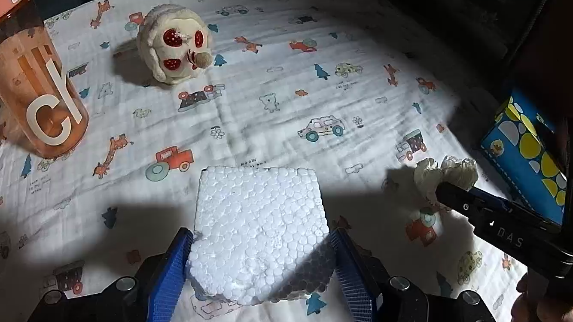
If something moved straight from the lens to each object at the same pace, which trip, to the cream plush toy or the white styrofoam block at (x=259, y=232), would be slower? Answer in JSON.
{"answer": "the cream plush toy"}
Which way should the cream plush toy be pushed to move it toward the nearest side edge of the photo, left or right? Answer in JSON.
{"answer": "left"}
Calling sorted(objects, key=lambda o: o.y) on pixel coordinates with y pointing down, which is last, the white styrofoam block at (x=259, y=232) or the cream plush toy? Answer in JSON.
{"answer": "the white styrofoam block"}
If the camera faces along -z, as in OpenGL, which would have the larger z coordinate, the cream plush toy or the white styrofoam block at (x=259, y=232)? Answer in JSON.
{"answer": "the white styrofoam block"}
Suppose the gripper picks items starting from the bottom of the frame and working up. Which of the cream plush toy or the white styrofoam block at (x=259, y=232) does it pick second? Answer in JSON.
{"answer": "the cream plush toy"}
